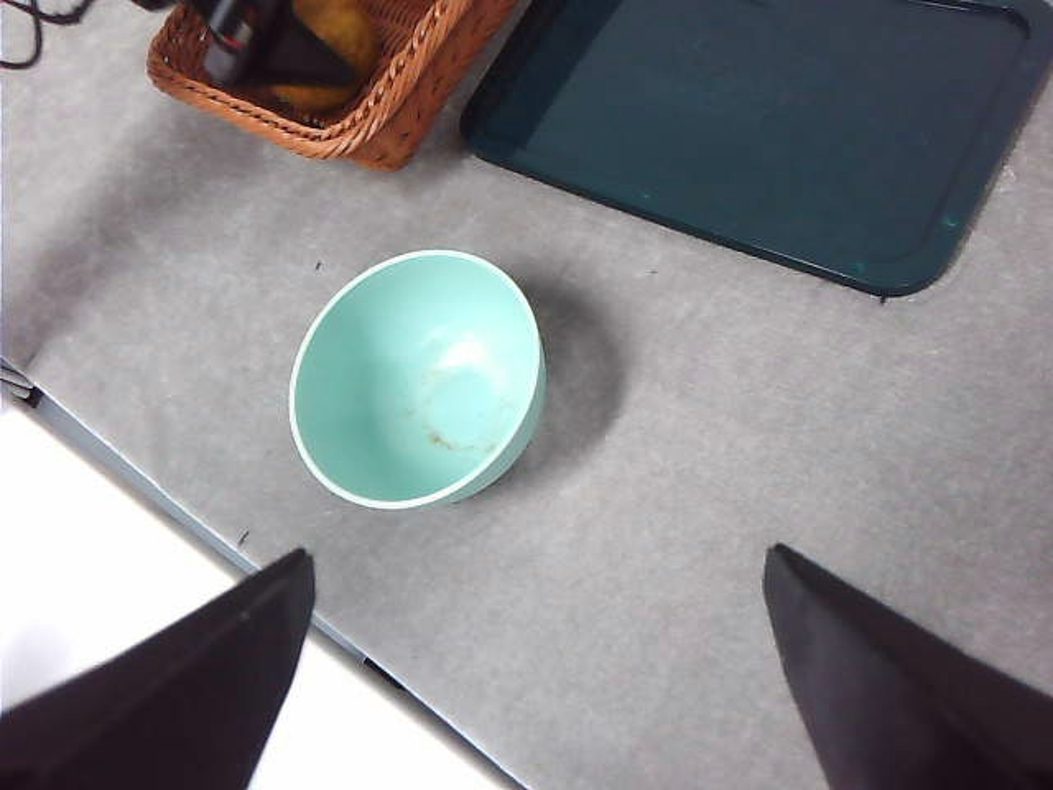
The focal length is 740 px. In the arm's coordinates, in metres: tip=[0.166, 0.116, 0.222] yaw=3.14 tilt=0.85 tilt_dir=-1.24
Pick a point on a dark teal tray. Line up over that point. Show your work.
Dark teal tray: pixel (828, 139)
Going straight down, the gripper lands at: (713, 662)
Gap right in the picture: about 0.077 m
Gap up in the picture: about 0.233 m
Picture right, in the arm's axes = (cos(yaw), sin(yaw)) = (cos(3.14), sin(3.14)) = (-1.000, 0.002)
Picture up, in the arm's axes = (-sin(yaw), cos(yaw)) = (-0.002, -1.000)
Move = gap right * picture right + gap up * picture up = 0.077 * (-1.000, 0.002) + 0.233 * (-0.002, -1.000) = (-0.077, -0.233) m
Target = tip + move = (0.166, 0.116) + (-0.077, -0.233) = (0.089, -0.117) m
Distance to move = sqrt((-0.077)^2 + (-0.233)^2) = 0.245 m
Lined up before the move (within 0.02 m)? 0.245 >= 0.02, so no
